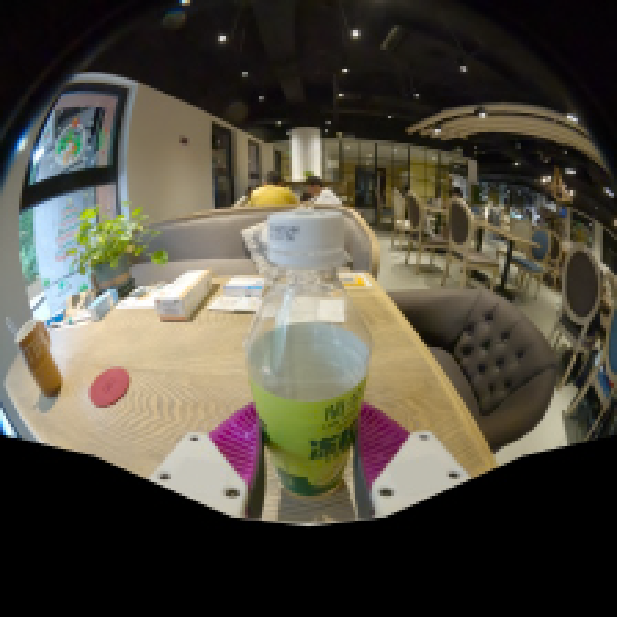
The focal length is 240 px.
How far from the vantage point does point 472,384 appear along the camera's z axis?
606mm

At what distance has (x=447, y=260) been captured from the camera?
236.6 cm

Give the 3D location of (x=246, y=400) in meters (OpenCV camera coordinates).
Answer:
(-0.078, 0.115, 0.274)

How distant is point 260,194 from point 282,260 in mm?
2398

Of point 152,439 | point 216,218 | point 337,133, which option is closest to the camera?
point 152,439

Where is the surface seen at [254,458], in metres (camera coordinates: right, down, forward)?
(-0.022, 0.062, 0.082)

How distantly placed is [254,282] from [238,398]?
32.1 cm

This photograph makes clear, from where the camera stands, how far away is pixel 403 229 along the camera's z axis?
123.73 inches

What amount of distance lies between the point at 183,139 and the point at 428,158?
595.4 centimetres

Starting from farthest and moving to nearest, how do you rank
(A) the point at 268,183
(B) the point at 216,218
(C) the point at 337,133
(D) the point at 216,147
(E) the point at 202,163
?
(C) the point at 337,133 → (D) the point at 216,147 → (E) the point at 202,163 → (A) the point at 268,183 → (B) the point at 216,218

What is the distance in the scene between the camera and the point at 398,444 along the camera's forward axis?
0.286 feet

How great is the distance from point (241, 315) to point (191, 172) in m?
2.995

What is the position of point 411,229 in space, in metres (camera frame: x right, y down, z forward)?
(1.242, -0.943, 2.650)

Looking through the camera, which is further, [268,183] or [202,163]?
[202,163]

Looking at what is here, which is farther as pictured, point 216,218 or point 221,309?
point 216,218

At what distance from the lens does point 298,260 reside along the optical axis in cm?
7.6

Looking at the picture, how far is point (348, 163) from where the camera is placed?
5406 mm

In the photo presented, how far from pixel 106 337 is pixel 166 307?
0.175 meters

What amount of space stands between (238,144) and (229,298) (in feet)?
16.231

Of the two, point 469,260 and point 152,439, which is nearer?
point 152,439

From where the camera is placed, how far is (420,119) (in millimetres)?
3478

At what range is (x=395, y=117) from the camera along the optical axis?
143.45 inches

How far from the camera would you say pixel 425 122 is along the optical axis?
340.6cm
